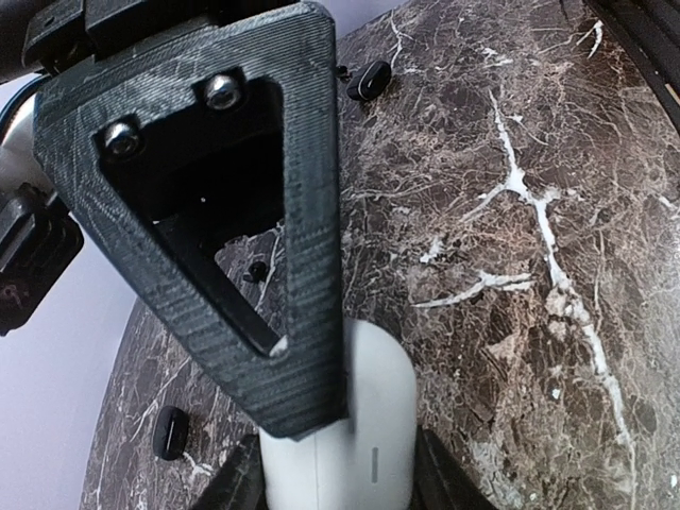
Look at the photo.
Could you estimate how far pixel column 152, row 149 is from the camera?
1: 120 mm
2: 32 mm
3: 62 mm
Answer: 3
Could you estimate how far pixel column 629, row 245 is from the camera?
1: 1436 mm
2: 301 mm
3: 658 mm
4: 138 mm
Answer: 4
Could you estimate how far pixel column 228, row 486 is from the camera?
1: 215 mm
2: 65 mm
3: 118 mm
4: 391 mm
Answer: 2
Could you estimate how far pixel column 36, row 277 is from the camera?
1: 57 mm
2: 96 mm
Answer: 2
